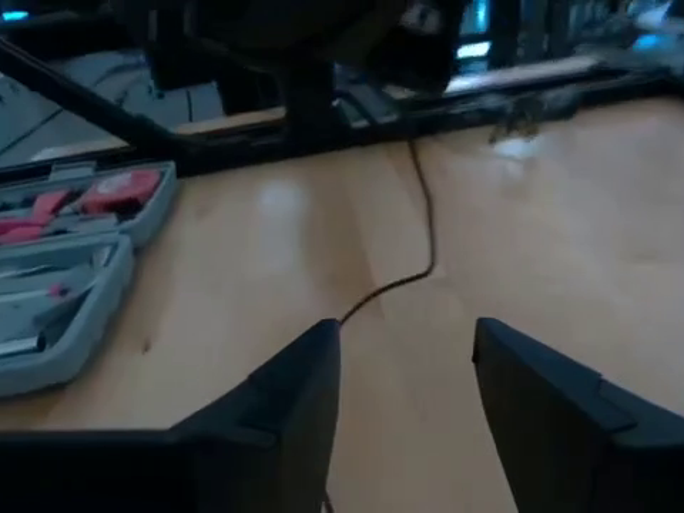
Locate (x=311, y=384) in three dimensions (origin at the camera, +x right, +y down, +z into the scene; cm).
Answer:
(-0.5, 2.0, 7.4)

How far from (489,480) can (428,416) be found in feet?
0.120

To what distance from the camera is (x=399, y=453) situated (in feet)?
0.615

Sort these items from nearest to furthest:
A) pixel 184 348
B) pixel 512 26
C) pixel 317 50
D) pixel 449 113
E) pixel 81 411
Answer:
pixel 317 50
pixel 81 411
pixel 184 348
pixel 449 113
pixel 512 26

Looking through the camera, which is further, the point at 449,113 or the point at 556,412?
the point at 449,113

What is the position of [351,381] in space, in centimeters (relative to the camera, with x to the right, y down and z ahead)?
(0.5, 6.0, 22.2)

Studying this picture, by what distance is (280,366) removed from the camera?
0.257 feet

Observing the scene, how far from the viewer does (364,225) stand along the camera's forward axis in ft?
1.115

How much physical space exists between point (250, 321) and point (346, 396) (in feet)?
0.273

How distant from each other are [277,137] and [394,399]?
12.70 inches

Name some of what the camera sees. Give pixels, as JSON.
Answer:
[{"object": "cord", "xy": [432, 245]}]

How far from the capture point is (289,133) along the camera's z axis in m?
0.455

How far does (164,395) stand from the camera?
23.3 cm

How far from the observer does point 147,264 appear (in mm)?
339

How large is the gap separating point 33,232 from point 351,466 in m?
0.308

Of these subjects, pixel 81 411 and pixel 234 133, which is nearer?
pixel 81 411

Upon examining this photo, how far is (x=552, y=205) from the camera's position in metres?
0.325

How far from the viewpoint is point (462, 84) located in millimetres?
525
